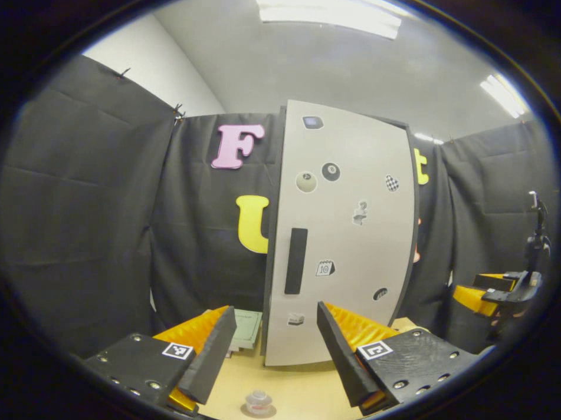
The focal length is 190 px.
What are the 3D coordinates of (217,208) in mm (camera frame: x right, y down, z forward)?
(-337, -11, 967)

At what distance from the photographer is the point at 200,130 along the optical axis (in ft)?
3.433

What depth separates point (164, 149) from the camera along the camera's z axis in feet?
3.242

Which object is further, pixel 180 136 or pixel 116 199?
pixel 180 136

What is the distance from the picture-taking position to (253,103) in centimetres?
255.8

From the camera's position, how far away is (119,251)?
0.656m

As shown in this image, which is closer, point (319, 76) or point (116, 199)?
point (116, 199)

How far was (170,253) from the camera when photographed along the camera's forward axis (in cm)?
90.2

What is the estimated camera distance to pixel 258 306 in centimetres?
88.2

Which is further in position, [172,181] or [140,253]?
[172,181]

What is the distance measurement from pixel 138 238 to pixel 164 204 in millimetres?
274

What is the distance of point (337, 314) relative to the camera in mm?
118

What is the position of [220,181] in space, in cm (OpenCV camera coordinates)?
(-33.3, -18.0, 99.7)

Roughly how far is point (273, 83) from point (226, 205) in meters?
2.281

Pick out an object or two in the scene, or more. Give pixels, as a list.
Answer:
- bottle (258,403)
- bench (301,392)

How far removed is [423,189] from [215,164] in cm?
127.2

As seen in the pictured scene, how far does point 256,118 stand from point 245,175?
0.475 meters

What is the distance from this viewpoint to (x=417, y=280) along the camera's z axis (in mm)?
836
